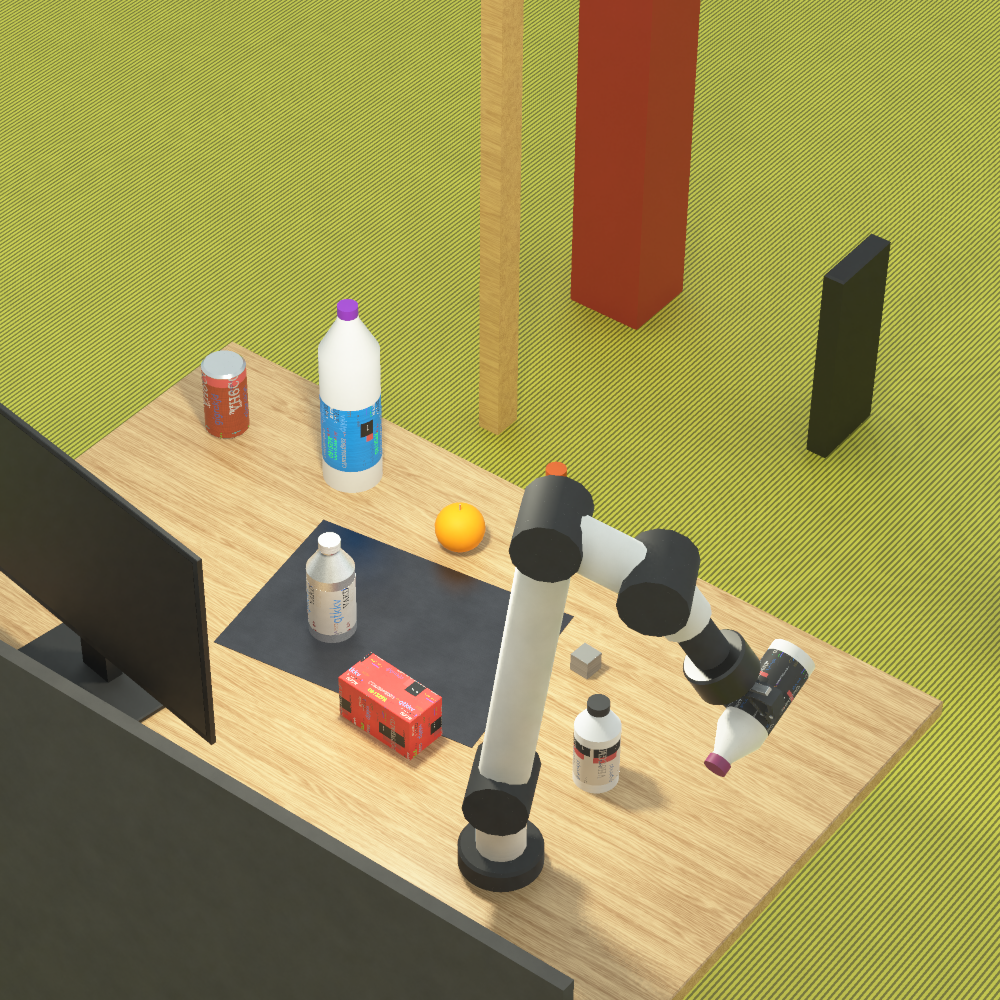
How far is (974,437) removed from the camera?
574.5cm

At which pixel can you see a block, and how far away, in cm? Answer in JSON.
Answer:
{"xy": [585, 661], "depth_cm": 406.8}

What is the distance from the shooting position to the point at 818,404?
5622 millimetres

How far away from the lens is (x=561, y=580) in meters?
3.431

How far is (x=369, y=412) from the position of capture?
4.279m

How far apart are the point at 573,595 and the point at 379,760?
0.414m

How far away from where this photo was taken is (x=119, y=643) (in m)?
3.947

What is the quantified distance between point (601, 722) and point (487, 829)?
0.752 ft

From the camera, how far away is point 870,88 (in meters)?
6.632

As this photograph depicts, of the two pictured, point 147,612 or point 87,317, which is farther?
point 87,317

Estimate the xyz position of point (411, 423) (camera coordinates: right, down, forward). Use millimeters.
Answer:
(-170, -147, 5762)

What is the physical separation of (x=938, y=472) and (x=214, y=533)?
1848 millimetres

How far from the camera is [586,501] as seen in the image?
344.5cm

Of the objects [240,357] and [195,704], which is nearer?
[195,704]

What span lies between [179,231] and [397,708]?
97.66 inches

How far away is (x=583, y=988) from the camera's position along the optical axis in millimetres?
3685

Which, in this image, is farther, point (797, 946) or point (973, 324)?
point (973, 324)

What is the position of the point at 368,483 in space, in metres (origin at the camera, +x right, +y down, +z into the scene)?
(-0.191, -0.024, 4.365)
